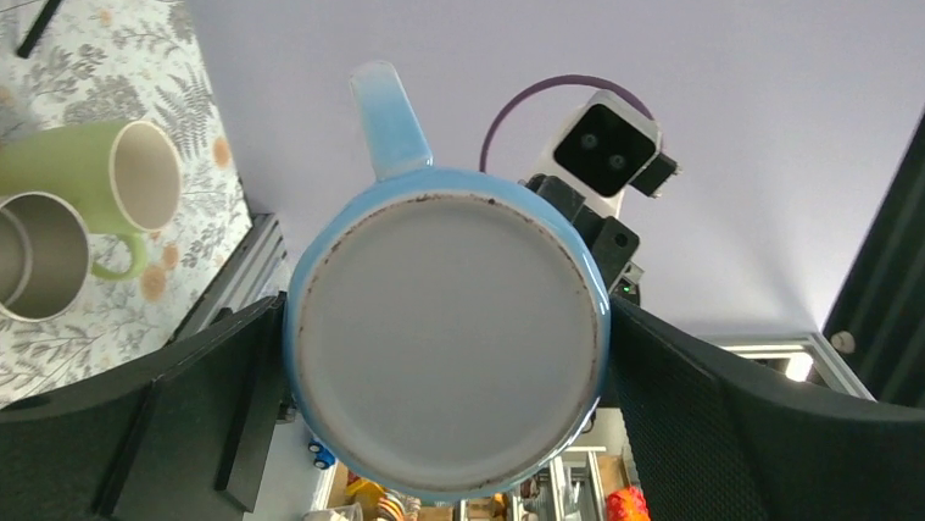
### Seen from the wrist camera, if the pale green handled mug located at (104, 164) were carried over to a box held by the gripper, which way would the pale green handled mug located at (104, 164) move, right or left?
right

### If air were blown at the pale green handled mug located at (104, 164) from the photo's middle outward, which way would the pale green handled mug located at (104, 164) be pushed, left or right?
left

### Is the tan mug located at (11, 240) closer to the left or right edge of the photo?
left

